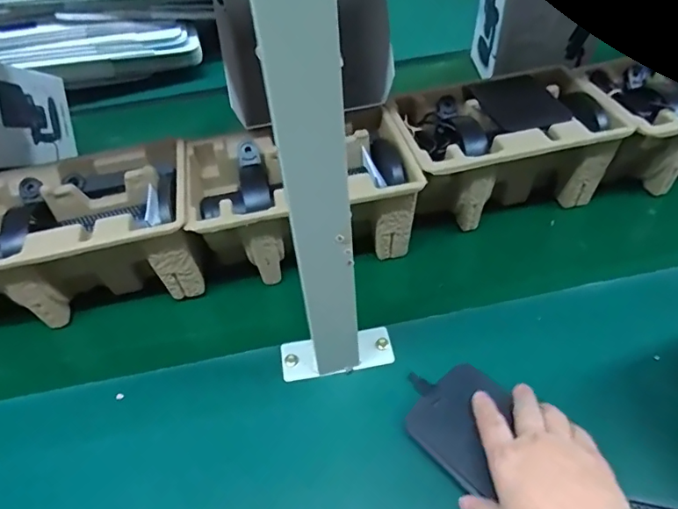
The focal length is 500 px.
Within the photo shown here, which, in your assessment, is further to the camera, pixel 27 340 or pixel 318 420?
pixel 27 340

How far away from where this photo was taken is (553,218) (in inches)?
22.88

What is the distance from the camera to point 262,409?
427 mm

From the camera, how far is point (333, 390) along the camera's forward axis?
43.6 centimetres

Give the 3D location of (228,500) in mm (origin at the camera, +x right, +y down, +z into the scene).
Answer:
(-83, 187, 382)

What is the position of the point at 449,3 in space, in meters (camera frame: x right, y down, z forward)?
(0.221, -0.505, 1.013)

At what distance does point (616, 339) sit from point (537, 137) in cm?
20.4

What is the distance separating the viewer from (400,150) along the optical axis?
511 millimetres

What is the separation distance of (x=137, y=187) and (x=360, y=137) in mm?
231

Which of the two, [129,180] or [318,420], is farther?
[129,180]

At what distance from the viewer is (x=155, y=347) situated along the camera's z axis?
519mm

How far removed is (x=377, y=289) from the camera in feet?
1.837

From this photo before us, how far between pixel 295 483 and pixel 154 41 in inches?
28.09

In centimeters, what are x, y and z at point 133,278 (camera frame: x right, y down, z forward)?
(-21.4, 2.5, 52.7)

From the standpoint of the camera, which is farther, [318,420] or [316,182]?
[318,420]

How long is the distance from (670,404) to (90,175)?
0.579 m

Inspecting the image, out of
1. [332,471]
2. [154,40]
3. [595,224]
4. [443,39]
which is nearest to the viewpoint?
[332,471]

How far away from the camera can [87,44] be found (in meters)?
0.783

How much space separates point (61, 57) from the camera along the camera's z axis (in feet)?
2.510

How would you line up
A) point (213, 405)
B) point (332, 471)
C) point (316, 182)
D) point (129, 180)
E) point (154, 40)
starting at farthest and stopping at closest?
1. point (154, 40)
2. point (129, 180)
3. point (213, 405)
4. point (332, 471)
5. point (316, 182)

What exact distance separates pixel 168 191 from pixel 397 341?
0.259 metres

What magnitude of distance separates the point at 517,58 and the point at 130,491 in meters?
0.712

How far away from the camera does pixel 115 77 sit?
804 millimetres
